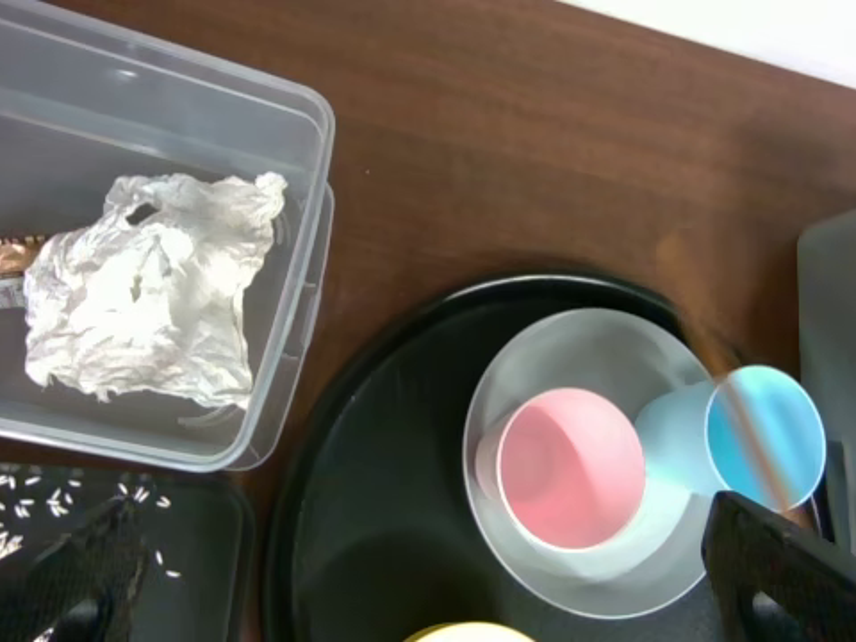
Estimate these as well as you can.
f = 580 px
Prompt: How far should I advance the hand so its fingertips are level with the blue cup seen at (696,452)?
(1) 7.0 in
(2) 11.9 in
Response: 1

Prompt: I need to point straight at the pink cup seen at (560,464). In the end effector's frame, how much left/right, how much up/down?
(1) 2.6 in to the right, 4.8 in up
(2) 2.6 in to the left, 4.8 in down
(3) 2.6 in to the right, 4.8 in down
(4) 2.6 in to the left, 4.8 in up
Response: 3

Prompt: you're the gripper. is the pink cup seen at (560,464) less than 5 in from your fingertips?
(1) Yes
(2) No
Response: 2

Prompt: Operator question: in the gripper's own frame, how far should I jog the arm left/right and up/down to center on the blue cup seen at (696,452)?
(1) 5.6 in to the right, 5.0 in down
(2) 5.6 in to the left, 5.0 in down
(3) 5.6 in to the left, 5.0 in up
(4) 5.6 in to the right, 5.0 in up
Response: 1

